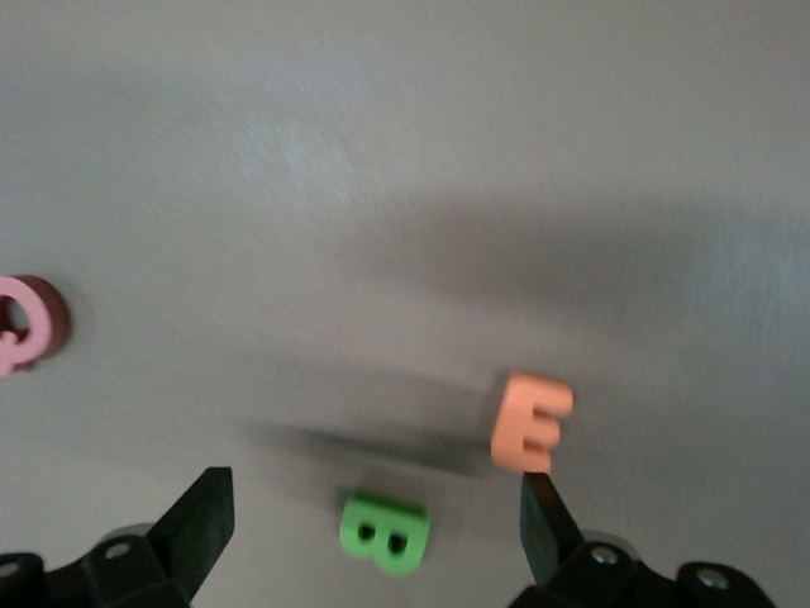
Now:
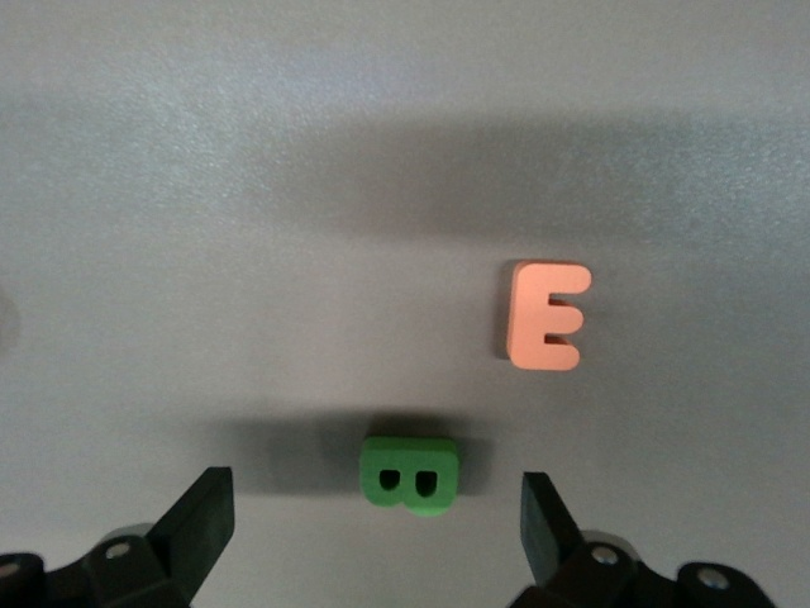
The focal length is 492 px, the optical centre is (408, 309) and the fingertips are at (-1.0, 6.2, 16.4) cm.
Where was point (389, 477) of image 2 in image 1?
[366, 530]
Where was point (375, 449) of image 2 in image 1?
[360, 502]
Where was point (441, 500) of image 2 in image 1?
[406, 563]
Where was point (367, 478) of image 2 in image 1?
[347, 528]
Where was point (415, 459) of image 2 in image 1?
[392, 519]
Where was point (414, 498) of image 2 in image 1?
[384, 555]
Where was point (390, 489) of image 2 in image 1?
[365, 542]
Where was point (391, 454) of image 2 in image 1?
[372, 509]
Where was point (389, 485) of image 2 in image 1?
[365, 538]
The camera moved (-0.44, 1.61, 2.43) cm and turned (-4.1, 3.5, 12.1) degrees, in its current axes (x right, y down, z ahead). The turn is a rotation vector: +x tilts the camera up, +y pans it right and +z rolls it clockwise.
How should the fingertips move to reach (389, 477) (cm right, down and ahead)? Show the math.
In image 1: (366, 530)
Lens distortion: small, but there's too little parallax to triangulate reliably
Depth by eye ≈ 16.3 cm
Right of the camera = (x - centre x) × depth / focal length = (389 - 408) × 16.3 / 492 = -0.6 cm
Down from the camera = (y - centre y) × depth / focal length = (477 - 309) × 16.3 / 492 = 5.6 cm
Offset = (right, down, depth) - fingertips = (-0.6, 5.6, 16.3) - (-1.0, 6.2, 16.4) = (0.4, -0.6, -0.1) cm
Would the fingertips close on that exact spot? yes
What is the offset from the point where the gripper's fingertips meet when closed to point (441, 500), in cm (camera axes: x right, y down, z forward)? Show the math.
In image 1: (406, 563)
Lens distortion: small
Corrected for the turn = (406, 563) rotated by (4.1, -3.5, -12.1) degrees = (425, 518)
Shift in y = 518 - 500 = 18 px
Pixels from centre = 518 - 309 = 209 px
Depth = (focal length × move down - pixels from centre × move ahead) / shift = (492 × 1.61 - 209 × 2.43) / 18 = (792.12 - 507.87) / 18 = 284.25 / 18 = 15.8 cm
Right of the camera = (x - centre x) × depth / focal length = (441 - 408) × 15.8 / 492 = 1.1 cm
Down from the camera = (y - centre y) × depth / focal length = (500 - 309) × 15.8 / 492 = 6.1 cm
Offset = (right, down, depth) - fingertips = (1.1, 6.1, 15.8) - (-1.0, 6.2, 16.4) = (2.1, -0.1, -0.6) cm
Would the fingertips close on that exact spot? maybe
